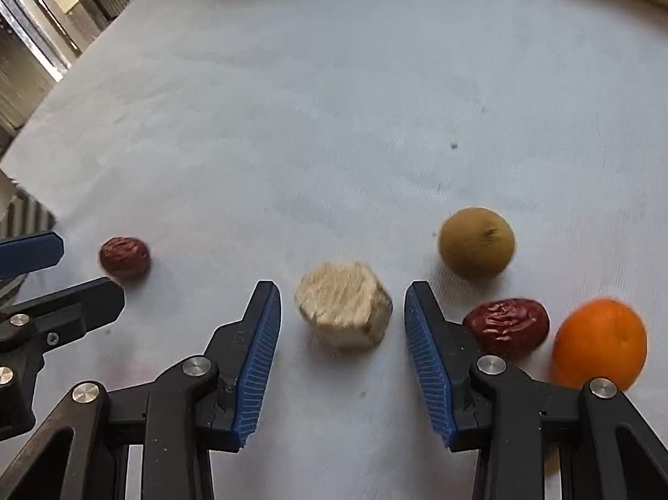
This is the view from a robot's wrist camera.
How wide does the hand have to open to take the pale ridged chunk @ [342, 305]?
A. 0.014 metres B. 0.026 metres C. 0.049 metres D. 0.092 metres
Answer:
B.
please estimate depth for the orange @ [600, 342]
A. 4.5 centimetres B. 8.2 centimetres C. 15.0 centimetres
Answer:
B.
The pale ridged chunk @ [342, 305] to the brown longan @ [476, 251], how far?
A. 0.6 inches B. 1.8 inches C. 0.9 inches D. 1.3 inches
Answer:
B.
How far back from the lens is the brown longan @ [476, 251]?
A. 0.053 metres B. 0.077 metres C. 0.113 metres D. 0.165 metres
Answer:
C.
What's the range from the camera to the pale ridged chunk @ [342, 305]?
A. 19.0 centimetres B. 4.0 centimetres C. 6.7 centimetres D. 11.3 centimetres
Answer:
D.
